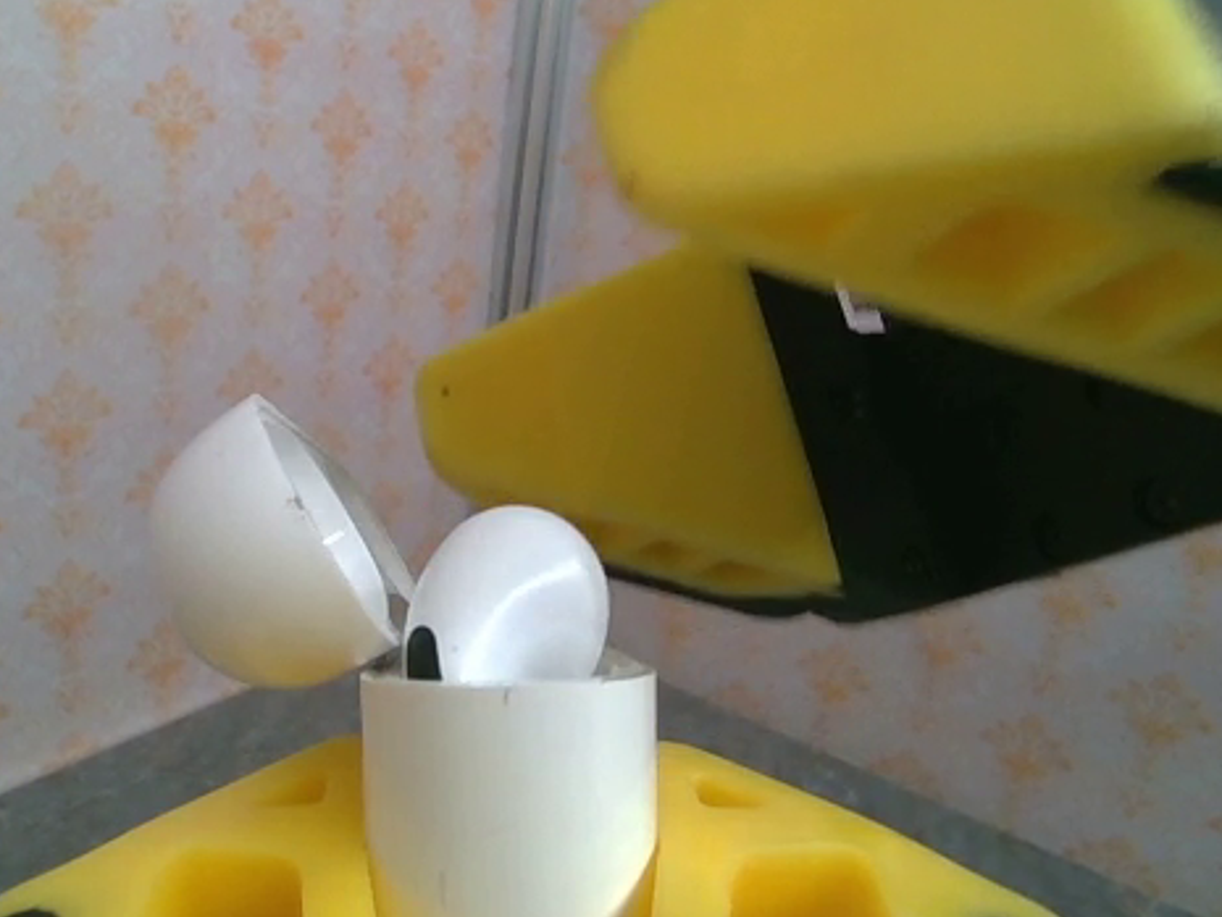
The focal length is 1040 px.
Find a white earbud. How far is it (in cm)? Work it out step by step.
Pixel: (508, 608)
Endpoints: (413, 596), (608, 596)
Size in the image = 608 − 413 = 195 px
Actual size ≈ 1.4 cm
Depth = focal length × actual size / size in the image = 1040 × 1.4 / 195 = 7.5 cm
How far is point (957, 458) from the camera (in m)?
0.148
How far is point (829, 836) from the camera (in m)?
0.071
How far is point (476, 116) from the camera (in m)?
0.860
